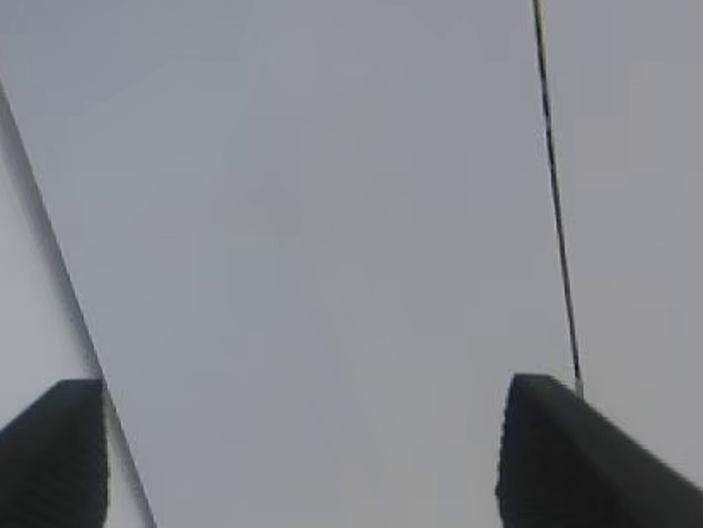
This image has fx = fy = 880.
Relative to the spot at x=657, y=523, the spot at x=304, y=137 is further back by 519 mm.
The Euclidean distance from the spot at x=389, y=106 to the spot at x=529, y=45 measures 97 mm.
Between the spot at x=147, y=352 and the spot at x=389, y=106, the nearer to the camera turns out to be the spot at x=389, y=106.
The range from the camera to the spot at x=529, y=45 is 551 mm.
